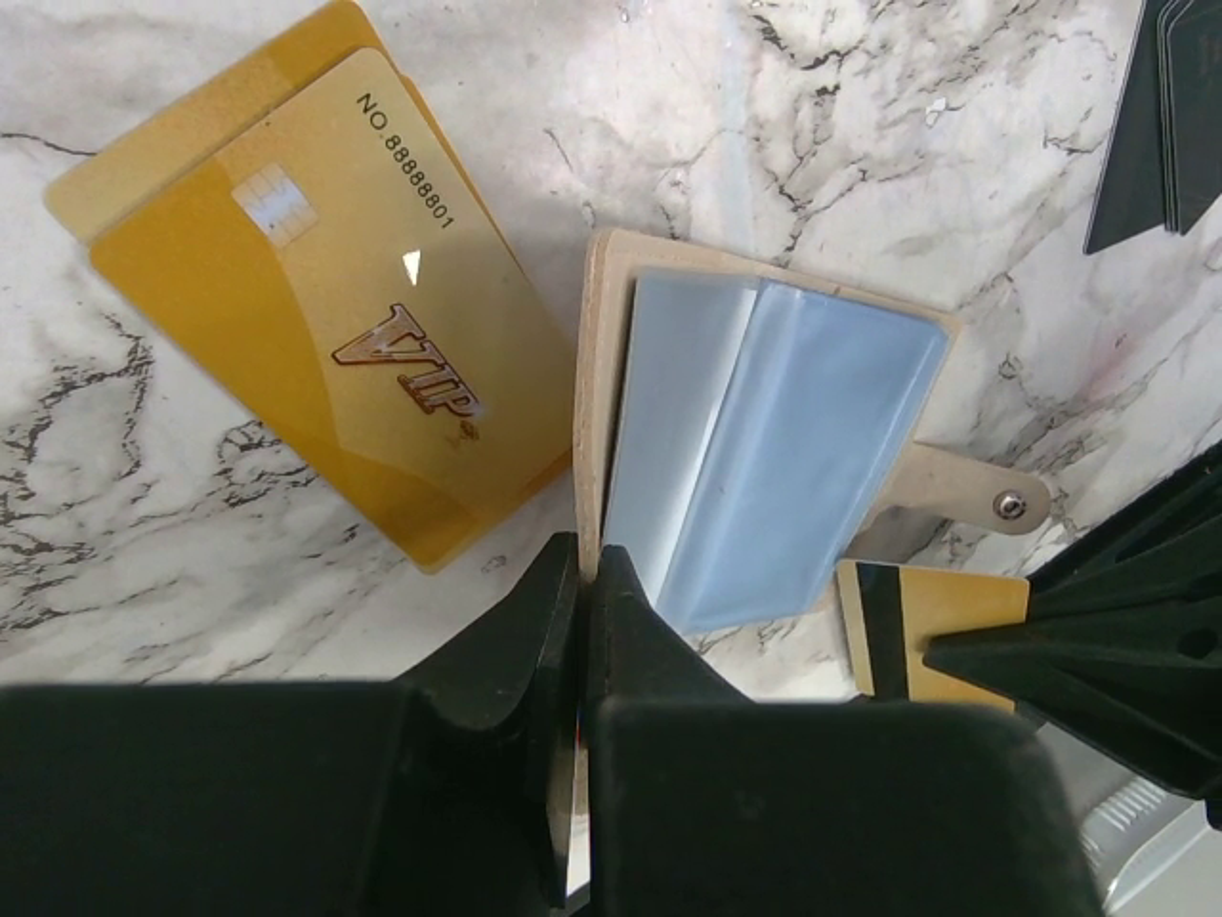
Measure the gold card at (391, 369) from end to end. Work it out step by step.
Actual size ≈ 8.8 cm
Endpoints: (228, 145), (500, 519)
Size in pixels = √((500 - 228)² + (519 - 145)²) = 462 px
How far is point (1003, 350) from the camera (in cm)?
24.5
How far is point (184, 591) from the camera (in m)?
0.140
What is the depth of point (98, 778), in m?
0.031
